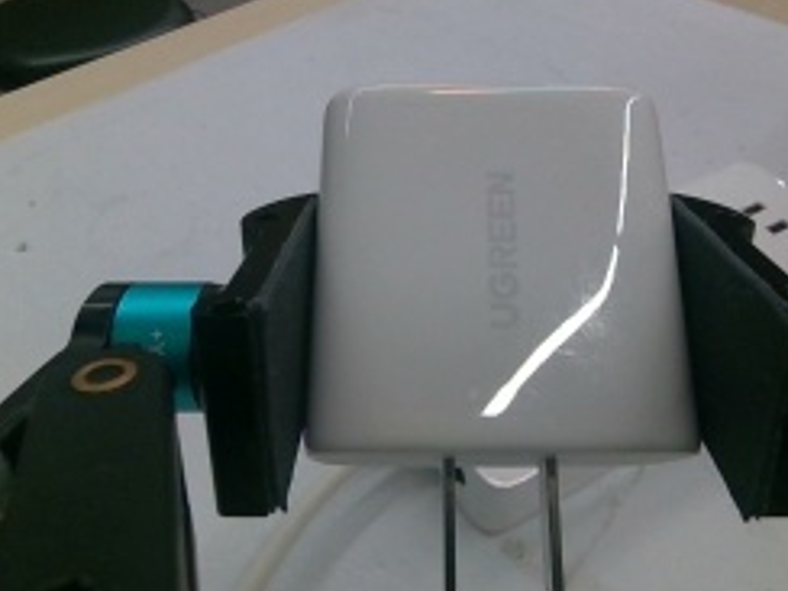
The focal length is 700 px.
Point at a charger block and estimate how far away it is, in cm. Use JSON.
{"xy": [498, 353], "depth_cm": 9.0}
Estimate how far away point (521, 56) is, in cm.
48.3
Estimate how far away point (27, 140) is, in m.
0.387
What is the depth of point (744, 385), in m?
0.079
